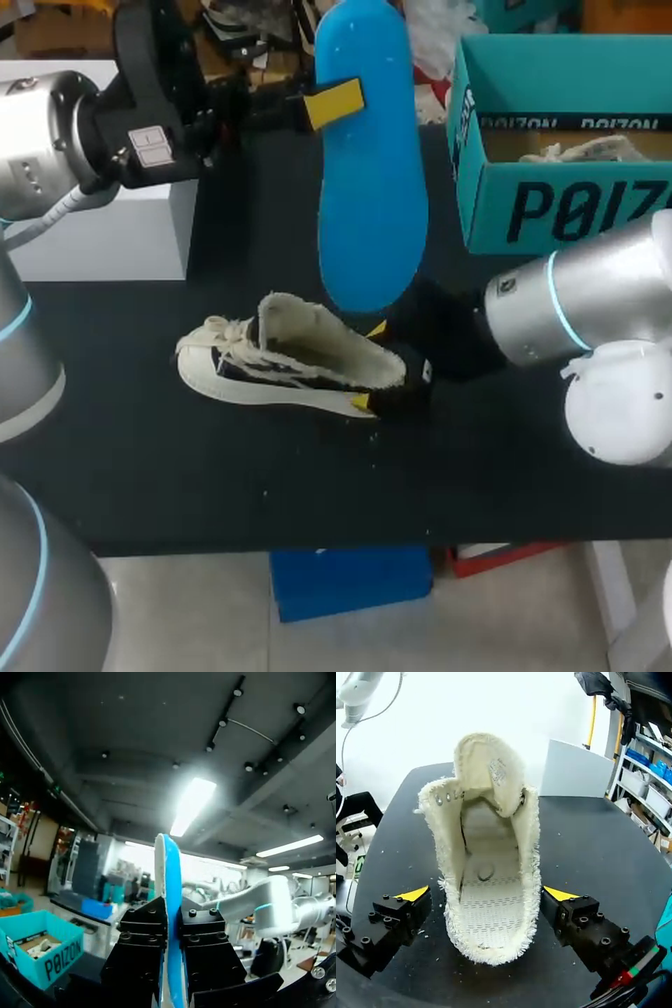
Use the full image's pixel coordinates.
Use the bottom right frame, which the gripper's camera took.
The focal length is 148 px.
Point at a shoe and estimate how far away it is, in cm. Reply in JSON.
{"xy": [486, 834], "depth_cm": 20.8}
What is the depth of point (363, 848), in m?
1.187
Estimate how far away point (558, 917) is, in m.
0.073
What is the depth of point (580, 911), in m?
0.062
